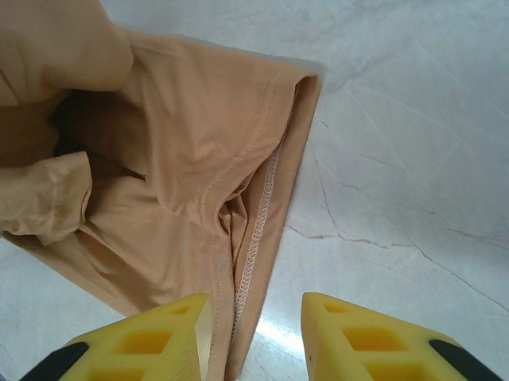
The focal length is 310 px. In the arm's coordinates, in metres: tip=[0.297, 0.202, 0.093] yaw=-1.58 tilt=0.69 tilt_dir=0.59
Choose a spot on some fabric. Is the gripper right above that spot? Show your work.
Fabric: at (183, 131)
Where the gripper would land: (321, 269)
Error right in the image ≈ -0.082 m
Error up in the image ≈ 0.084 m
Image right, in the arm's axes = (cos(yaw), sin(yaw)) = (cos(-1.58), sin(-1.58)) = (-0.009, -1.000)
Image up, in the arm's axes = (-sin(yaw), cos(yaw)) = (1.000, -0.009)
Move = error right · image right + error up · image up = -0.082 · (-0.009, -1.000) + 0.084 · (1.000, -0.009) = (0.085, 0.081) m
New position = tip + move = (0.297, 0.202) + (0.085, 0.081) = (0.382, 0.283) m
Distance to move = √(0.085² + 0.081²) = 0.117 m
Lined up (within 0.02 m)? 0.117 ≥ 0.02, so no
